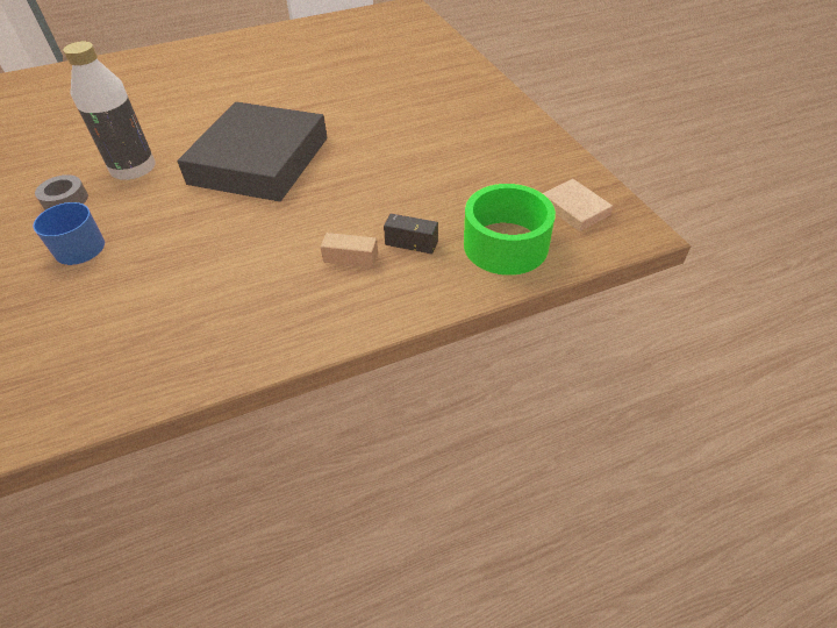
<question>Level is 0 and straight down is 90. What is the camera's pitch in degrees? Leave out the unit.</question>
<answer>49</answer>
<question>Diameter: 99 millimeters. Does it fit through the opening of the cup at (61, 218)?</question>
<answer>no</answer>
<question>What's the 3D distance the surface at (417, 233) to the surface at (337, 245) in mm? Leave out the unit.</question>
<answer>85</answer>
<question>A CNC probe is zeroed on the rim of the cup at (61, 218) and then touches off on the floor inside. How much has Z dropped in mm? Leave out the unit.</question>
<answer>40</answer>
